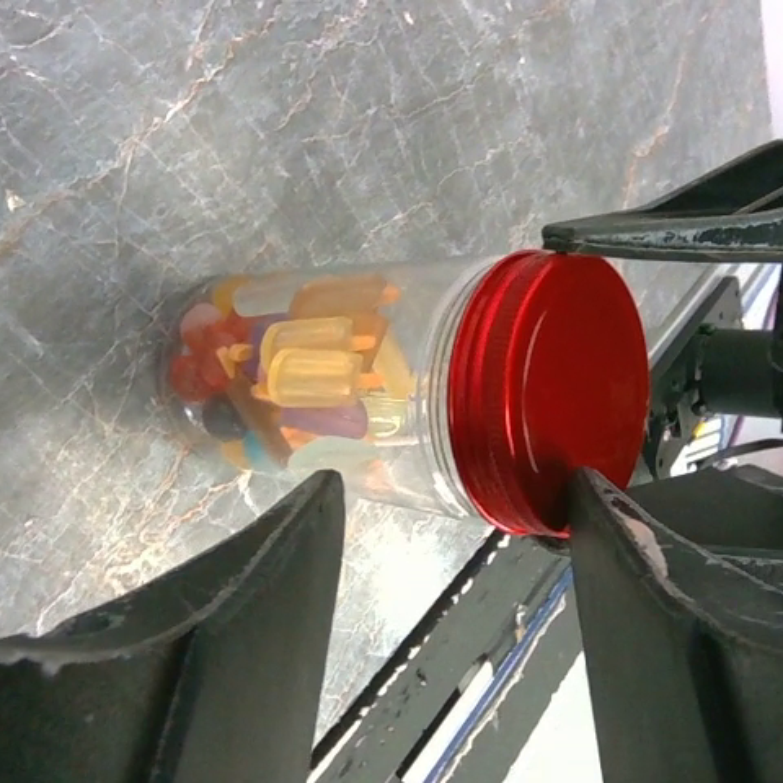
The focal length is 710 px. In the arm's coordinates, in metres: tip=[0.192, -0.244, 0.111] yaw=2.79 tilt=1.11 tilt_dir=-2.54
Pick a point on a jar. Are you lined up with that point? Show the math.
Jar: pixel (442, 376)
Spot straight below the gripper: (452, 481)
Offset right in the picture ≈ -0.006 m
Offset up in the picture ≈ 0.023 m
Picture right, in the arm's axes = (cos(yaw), sin(yaw)) = (cos(2.79), sin(2.79)) = (-0.939, 0.344)
Picture up, in the arm's axes = (-sin(yaw), cos(yaw)) = (-0.344, -0.939)
Move = offset right × picture right + offset up × picture up = -0.006 × (-0.939, 0.344) + 0.023 × (-0.344, -0.939) = (-0.002, -0.024) m
Target = tip + move = (0.192, -0.244) + (-0.002, -0.024) = (0.190, -0.268) m
Distance to move = √((-0.002)² + (-0.024)²) = 0.024 m
Lined up (within 0.02 m)? 0.024 ≥ 0.02, so no
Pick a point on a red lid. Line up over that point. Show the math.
Red lid: pixel (548, 354)
Spot straight below the gripper: (452, 481)
Offset right in the picture ≈ 0.009 m
Offset up in the picture ≈ 0.027 m
Picture right, in the arm's axes = (cos(yaw), sin(yaw)) = (cos(2.79), sin(2.79)) = (-0.939, 0.344)
Picture up, in the arm's axes = (-sin(yaw), cos(yaw)) = (-0.344, -0.939)
Move = offset right × picture right + offset up × picture up = 0.009 × (-0.939, 0.344) + 0.027 × (-0.344, -0.939) = (-0.018, -0.022) m
Target = tip + move = (0.192, -0.244) + (-0.018, -0.022) = (0.174, -0.266) m
Distance to move = √((-0.018)² + (-0.022)²) = 0.028 m
Lined up already (within 0.02 m)? 0.028 ≥ 0.02, so no
